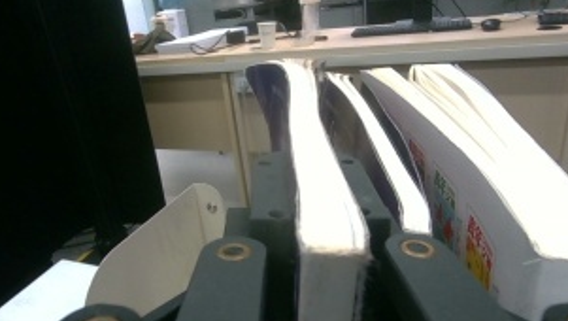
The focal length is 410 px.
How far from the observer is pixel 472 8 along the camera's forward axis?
71.50 inches

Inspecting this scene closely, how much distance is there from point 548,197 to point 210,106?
1.640 metres

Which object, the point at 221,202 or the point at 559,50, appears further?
the point at 559,50

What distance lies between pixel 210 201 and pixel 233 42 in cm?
161.6

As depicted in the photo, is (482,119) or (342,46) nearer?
(482,119)

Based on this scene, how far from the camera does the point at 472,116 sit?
159mm

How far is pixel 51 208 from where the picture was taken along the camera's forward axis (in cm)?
143.2

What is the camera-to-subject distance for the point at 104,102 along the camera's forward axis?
1.375 m

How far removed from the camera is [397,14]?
76.30 inches

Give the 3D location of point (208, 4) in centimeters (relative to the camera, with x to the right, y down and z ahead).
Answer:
(-87.0, -178.9, 466.4)

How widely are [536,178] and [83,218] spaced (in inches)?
66.34

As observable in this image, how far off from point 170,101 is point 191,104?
0.096 m

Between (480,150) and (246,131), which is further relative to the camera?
(246,131)

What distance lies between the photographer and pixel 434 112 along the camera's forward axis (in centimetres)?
16.5

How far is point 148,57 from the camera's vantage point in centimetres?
173.2

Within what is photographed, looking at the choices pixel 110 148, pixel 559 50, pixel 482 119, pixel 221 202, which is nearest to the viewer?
pixel 482 119

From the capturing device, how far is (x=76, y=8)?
4.111ft

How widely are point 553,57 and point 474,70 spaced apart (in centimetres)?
21.8

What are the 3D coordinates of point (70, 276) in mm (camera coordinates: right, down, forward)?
(-274, 149, 514)

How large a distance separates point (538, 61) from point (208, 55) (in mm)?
1130

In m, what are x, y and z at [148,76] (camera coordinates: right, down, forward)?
(-0.570, -0.351, 1.691)

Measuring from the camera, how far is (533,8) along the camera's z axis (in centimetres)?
186.7

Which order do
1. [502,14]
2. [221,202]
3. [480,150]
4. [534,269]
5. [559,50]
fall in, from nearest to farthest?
[534,269]
[480,150]
[221,202]
[559,50]
[502,14]
